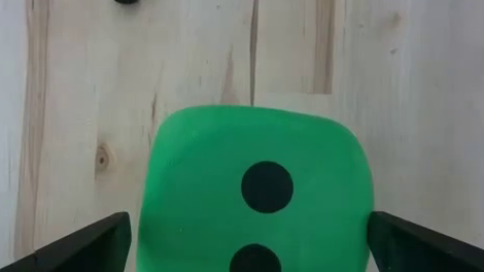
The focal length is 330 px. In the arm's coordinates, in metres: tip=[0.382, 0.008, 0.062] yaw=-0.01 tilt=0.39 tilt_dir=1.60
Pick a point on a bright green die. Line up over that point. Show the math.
Bright green die: at (255, 234)
Where the gripper would land: (251, 223)
Error right in the image ≈ 0.001 m
Error up in the image ≈ -0.003 m
Image right, in the arm's axes = (cos(yaw), sin(yaw)) = (cos(-0.01), sin(-0.01)) = (1.000, -0.010)
Image up, in the arm's axes = (-sin(yaw), cos(yaw)) = (0.010, 1.000)
Move = error right × image right + error up × image up = 0.001 × (1.000, -0.010) + (-0.003) × (0.010, 1.000) = (0.001, -0.003) m
Target = tip + move = (0.382, 0.008) + (0.001, -0.003) = (0.383, 0.005) m
Distance to move = √(0.001² + (-0.003)²) = 0.003 m
Lined up before the move (within 0.02 m)? 0.003 < 0.02, so yes
